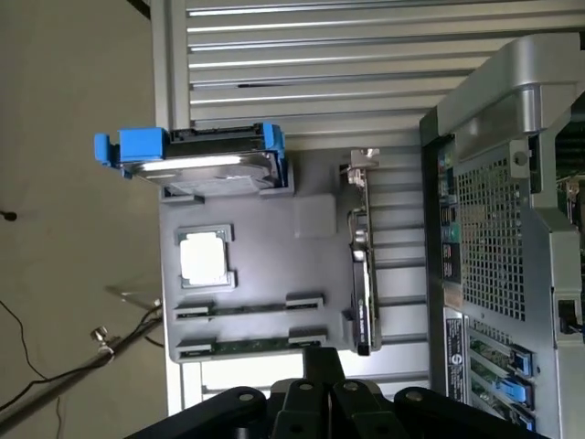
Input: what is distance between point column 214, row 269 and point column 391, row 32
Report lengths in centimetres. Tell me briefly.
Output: Point column 214, row 269 and point column 391, row 32 sit about 31 centimetres from each other.
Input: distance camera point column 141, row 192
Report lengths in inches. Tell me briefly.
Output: Point column 141, row 192 appears at a camera distance of 48 inches.
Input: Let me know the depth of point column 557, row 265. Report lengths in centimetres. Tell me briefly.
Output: Point column 557, row 265 sits 21 centimetres from the camera.
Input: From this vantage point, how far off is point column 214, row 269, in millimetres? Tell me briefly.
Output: From where the picture was taken, point column 214, row 269 is about 356 millimetres away.
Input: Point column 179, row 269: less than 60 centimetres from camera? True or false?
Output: True
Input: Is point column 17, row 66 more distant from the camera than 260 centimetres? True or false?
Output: False
